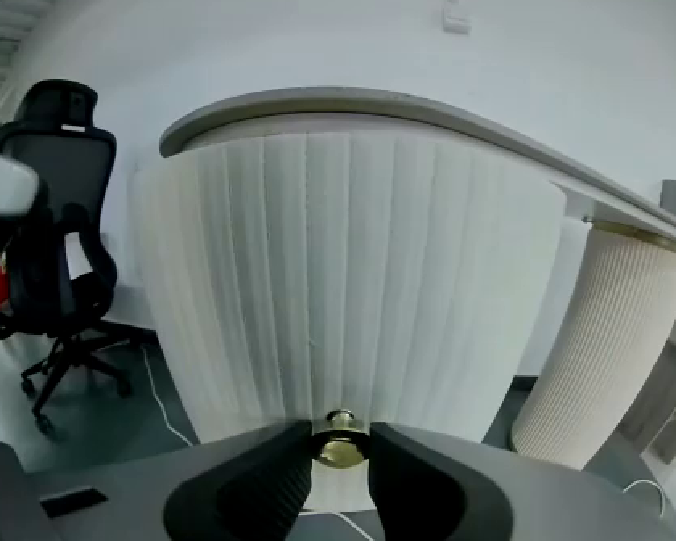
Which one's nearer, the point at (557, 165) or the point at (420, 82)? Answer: The nearer one is the point at (557, 165).
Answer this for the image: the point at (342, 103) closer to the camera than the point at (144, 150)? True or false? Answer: true
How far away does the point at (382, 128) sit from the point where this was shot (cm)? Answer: Roughly 15.2 cm.
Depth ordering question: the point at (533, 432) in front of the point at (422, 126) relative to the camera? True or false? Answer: false
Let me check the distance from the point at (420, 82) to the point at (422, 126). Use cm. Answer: Close to 67.5 cm.
